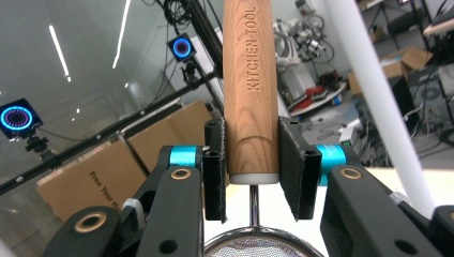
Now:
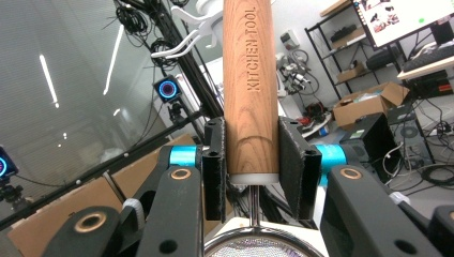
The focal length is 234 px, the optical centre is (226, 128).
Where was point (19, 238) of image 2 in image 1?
[47, 193]
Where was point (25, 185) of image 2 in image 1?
[49, 138]
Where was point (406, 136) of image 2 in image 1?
[427, 98]
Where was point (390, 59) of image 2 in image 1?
[414, 21]
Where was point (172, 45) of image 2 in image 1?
[185, 1]
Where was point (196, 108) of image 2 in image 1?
[210, 69]
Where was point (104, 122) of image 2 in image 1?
[116, 92]
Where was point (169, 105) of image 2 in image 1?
[183, 65]
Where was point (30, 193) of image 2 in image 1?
[55, 146]
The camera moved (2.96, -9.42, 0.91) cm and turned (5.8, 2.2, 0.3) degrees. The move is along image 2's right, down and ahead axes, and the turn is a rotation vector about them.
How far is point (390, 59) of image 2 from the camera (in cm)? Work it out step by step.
Match in image 1: (414, 21)
Lens distortion: small
With the camera's turn undone = (414, 21) rotated by (-5.8, -2.2, -0.3) degrees = (392, 50)
Shift in y = 50 - 59 = -9 px, too small to triangulate
Depth ≈ 242.8 cm
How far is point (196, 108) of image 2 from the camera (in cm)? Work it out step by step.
Match in image 1: (210, 69)
Lens distortion: small
With the camera's turn undone = (210, 69) rotated by (-5.8, -2.2, -0.3) degrees = (201, 94)
Shift in y = 94 - 108 = -14 px
Pixels from centre = 94 - 128 = -34 px
Depth = (focal length * move down - pixels from centre * move ahead) / shift = (234 * (-9.42) - (-34) * 0.91) / (-14) = (-2204.28 - (-30.94)) / (-14) = -2173.34 / (-14) = 155.2 cm
